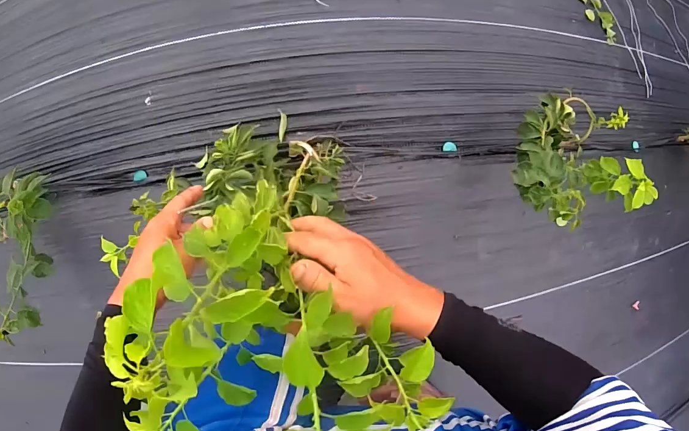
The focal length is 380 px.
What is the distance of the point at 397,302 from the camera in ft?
1.003

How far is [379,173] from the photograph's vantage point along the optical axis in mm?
688

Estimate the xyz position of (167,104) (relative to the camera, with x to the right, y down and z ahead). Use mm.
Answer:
(-323, -204, 608)

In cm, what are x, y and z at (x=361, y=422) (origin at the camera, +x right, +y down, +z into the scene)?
(1.0, 12.8, 20.6)

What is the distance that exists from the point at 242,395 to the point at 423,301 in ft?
0.551

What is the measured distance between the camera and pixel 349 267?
314mm

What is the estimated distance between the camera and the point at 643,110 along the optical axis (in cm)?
73.7

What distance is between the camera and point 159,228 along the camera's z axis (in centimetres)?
32.7

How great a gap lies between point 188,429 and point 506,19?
924 mm

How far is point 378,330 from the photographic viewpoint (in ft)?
0.943

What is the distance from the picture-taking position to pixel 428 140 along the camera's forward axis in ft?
2.311

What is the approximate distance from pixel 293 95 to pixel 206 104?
0.521 feet

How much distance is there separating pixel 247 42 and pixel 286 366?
0.607 metres

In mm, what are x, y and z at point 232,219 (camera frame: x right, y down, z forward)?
(-79, 3, 256)

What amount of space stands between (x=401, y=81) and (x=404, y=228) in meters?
0.281

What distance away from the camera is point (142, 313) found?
0.139 metres

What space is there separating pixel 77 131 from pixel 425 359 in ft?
2.431

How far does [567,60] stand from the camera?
0.718m
